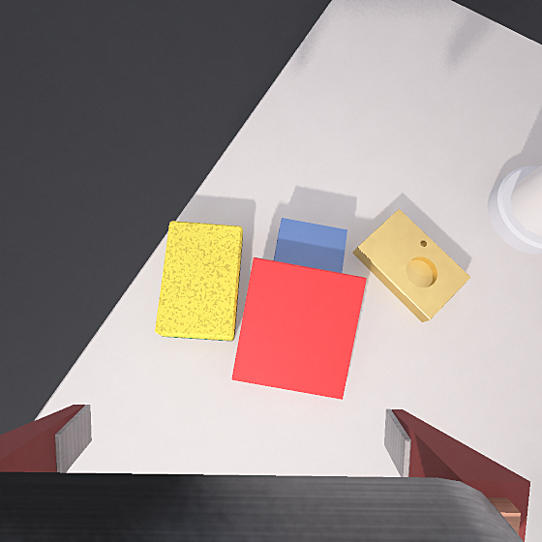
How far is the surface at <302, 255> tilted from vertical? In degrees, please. 90°
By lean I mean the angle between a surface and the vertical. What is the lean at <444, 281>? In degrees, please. 90°
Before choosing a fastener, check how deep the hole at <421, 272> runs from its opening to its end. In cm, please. 1.0 centimetres
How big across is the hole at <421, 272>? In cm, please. 3.0 centimetres
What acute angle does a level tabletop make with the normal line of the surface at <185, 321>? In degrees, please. 90°
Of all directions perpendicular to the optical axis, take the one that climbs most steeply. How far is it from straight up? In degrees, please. 74°
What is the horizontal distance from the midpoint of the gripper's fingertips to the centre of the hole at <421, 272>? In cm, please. 19.9 centimetres
